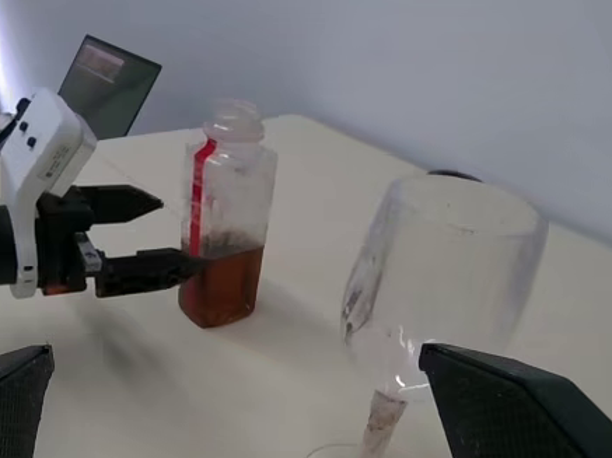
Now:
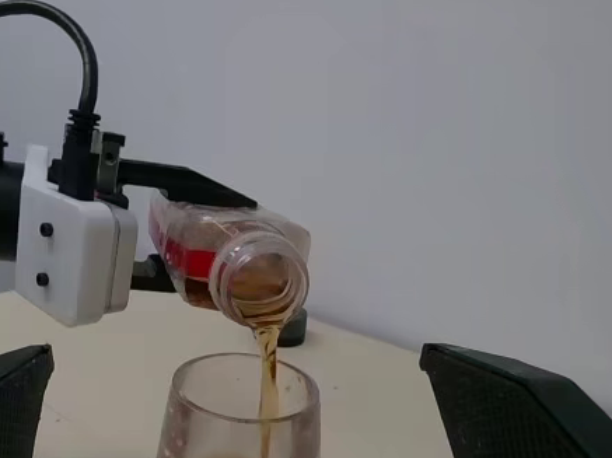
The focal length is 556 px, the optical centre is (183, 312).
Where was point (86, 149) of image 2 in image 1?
moved
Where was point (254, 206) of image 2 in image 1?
moved
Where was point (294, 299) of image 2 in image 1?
moved
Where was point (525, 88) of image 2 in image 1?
out of view
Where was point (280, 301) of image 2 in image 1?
moved
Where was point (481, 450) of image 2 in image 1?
on the gripper
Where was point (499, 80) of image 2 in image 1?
out of view
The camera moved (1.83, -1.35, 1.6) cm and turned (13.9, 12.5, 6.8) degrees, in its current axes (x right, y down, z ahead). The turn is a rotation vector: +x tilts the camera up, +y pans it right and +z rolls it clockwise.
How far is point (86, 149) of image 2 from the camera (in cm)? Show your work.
Match in image 1: it moved, so can't triangulate
Estimated depth ~ 19.5 cm
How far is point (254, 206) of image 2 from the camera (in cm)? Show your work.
Match in image 1: it moved, so can't triangulate
Estimated depth ~ 25.3 cm
